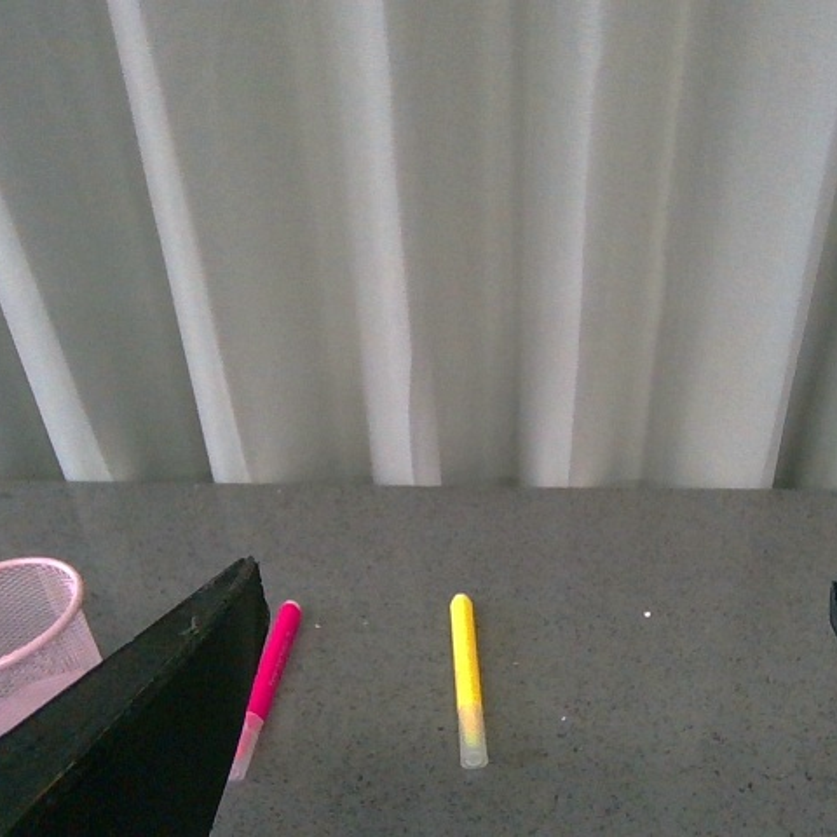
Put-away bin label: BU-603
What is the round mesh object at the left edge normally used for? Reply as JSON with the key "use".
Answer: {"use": "holding pens and other small desk items"}
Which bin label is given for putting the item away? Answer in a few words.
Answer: BU-603
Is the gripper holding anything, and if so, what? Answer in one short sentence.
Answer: The gripper doesn't appear to be holding anything.
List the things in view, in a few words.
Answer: Pink mesh cup, pink marker, yellow marker, pale curtain, dark speckled surface, black gripper parts
How far off are the gripper fingertips from the yellow marker at pixel [468, 679], in cm?
Answer: About 36.2 cm
